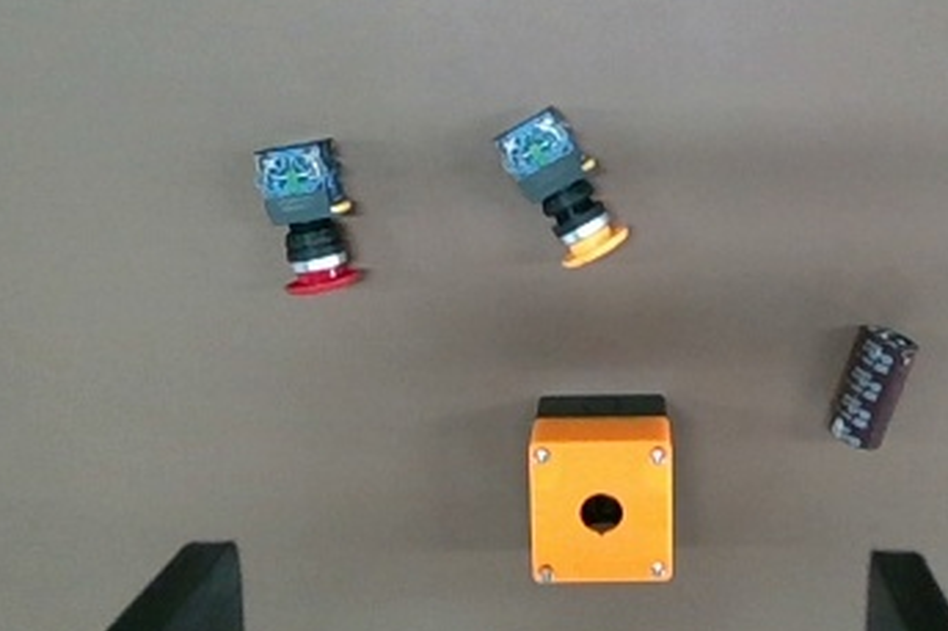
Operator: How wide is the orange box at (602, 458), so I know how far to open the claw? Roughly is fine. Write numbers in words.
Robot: seven centimetres
